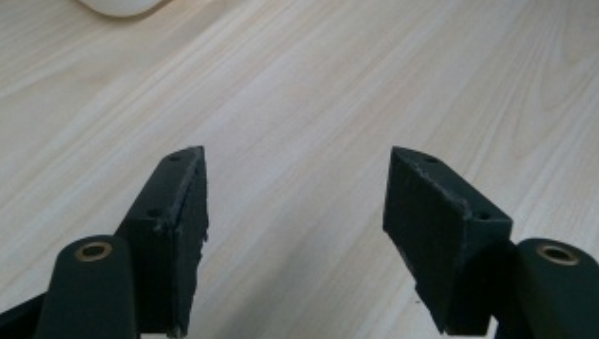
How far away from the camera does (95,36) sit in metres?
0.196

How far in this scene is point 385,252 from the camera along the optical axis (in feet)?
0.544

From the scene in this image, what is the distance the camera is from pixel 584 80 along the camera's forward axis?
0.763 feet

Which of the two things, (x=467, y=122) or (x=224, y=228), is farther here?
(x=467, y=122)

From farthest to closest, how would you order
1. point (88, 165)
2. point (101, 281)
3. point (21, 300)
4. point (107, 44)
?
point (107, 44) → point (88, 165) → point (21, 300) → point (101, 281)

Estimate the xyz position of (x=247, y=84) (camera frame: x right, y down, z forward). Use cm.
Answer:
(-2.6, -4.1, 19.6)

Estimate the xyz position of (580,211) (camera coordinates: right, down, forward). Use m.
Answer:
(0.121, 0.018, 0.190)

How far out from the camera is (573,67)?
0.776 ft

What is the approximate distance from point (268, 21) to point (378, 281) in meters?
0.144

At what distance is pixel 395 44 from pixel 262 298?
0.498 ft

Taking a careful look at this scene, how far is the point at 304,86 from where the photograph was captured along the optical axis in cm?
20.1

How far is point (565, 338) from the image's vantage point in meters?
0.054

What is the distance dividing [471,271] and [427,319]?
3.60 inches

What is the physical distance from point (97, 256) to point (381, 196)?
131 millimetres

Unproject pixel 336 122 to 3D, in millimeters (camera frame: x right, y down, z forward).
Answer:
(17, -22, 193)

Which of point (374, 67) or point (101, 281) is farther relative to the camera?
point (374, 67)

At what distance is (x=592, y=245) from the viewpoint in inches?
7.16

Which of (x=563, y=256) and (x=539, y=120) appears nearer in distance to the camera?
(x=563, y=256)

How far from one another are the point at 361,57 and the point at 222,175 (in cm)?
9.9

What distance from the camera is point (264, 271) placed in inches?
6.06

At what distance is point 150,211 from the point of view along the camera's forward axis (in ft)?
0.241

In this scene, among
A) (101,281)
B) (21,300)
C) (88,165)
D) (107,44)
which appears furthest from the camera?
(107,44)

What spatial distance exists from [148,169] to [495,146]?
0.158 metres
